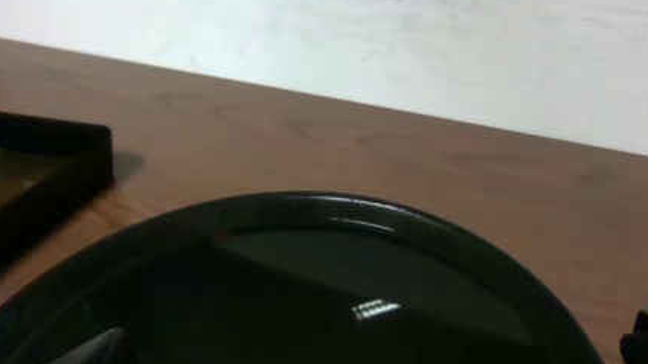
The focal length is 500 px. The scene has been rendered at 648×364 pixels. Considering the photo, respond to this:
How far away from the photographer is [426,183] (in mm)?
487

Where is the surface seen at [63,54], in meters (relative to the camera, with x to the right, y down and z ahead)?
(-0.414, -0.205, 0.827)

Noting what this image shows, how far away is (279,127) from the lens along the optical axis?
59.6cm

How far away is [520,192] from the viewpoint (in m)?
0.473

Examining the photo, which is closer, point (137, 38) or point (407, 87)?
point (407, 87)

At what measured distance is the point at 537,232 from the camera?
41.5cm

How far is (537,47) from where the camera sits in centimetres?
54.0

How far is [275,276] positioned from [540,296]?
0.185 m

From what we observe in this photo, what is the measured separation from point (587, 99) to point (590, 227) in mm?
196

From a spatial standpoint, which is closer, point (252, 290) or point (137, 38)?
point (252, 290)

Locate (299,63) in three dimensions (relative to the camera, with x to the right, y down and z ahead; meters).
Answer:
(-0.031, -0.161, 0.675)

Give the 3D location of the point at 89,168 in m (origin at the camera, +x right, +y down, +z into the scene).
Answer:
(-0.204, -0.012, 0.452)

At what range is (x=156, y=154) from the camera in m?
0.531

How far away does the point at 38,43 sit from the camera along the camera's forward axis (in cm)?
87.1

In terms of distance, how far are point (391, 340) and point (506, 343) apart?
2.89 inches

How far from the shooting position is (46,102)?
2.131 feet

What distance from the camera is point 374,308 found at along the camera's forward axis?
333 millimetres

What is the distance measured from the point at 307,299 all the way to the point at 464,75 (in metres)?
0.372

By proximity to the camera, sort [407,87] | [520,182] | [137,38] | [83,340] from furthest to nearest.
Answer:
[137,38]
[407,87]
[520,182]
[83,340]

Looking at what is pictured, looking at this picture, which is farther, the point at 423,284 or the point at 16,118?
the point at 16,118

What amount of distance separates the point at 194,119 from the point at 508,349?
0.448 meters

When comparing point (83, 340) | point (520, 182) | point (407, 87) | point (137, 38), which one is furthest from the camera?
point (137, 38)

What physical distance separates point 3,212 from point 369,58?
42.3 centimetres
